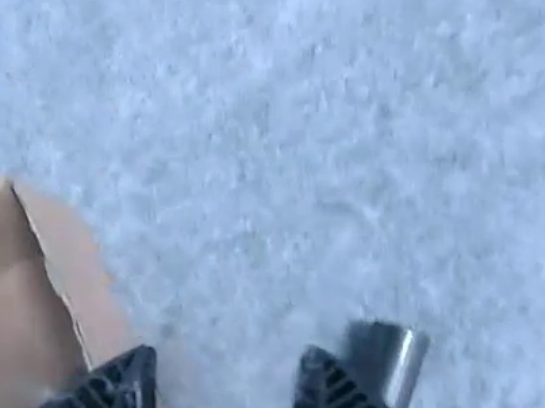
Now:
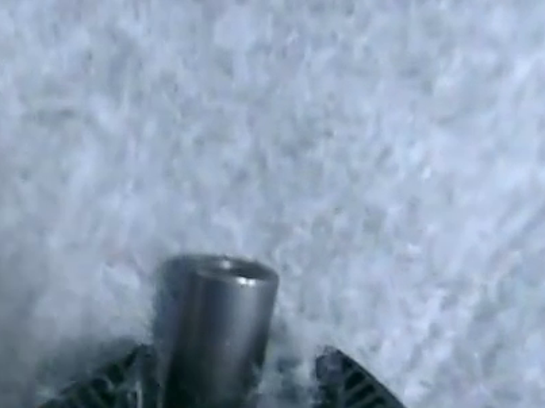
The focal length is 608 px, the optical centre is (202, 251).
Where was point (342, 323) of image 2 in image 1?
[493, 365]
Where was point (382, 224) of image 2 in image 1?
[529, 309]
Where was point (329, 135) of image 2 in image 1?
[503, 249]
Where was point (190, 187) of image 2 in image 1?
[409, 262]
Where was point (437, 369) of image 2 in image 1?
out of view
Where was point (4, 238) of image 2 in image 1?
[282, 270]
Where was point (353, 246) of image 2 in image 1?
[508, 318]
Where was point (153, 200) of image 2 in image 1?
[383, 266]
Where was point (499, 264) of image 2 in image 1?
out of view
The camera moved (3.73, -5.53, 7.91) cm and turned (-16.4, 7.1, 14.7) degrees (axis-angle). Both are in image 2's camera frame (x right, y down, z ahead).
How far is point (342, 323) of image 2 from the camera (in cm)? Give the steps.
Match in image 1: (493, 365)
Lens distortion: small
Without the rotation = (493, 365) rotated by (16.4, -7.1, -14.7) degrees = (403, 125)
Parallax in y = 125 - 323 = -198 px
Pixels from centre = 125 - 251 = -126 px
Depth = (focal length * move down - pixels from centre * move ahead) / parallax = (608 * (-5.53) - (-126) * 7.91) / (-198) = (-3362.24 - (-996.66)) / (-198) = -2365.58 / (-198) = 11.9 cm
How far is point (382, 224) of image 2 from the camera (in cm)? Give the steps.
Match in image 1: (529, 309)
Lens distortion: small
Without the rotation = (529, 309) rotated by (16.4, -7.1, -14.7) degrees = (428, 62)
Parallax in y = 62 - 224 = -162 px
Pixels from centre = 62 - 251 = -189 px
Depth = (focal length * move down - pixels from centre * move ahead) / parallax = (608 * (-5.53) - (-189) * 7.91) / (-162) = (-3362.24 - (-1494.99)) / (-162) = -1867.25 / (-162) = 11.5 cm
